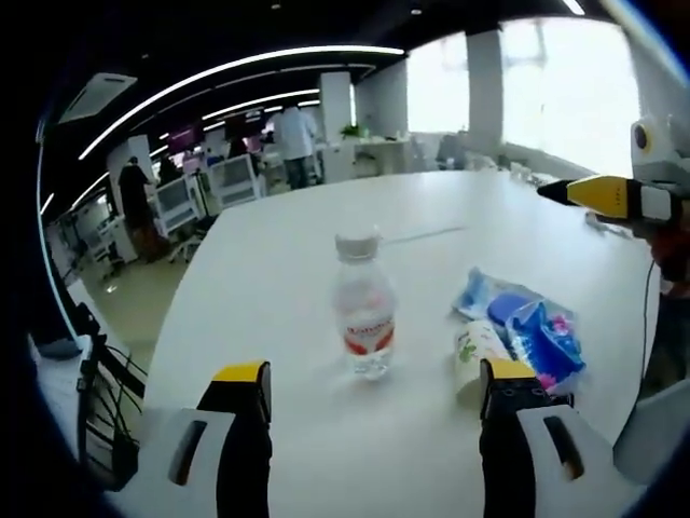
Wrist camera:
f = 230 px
Which has more distance from the camera: the blue plastic packet near (526, 324) or the white table near (270, 270)?
The white table.
Which is the more faraway one, the spot at pixel (424, 219) or the small white cup-like container near (474, 351)?
The spot at pixel (424, 219).
distance camera the spot at pixel (237, 381)
No need to be exact. Write numbers in words.
Eight centimetres.
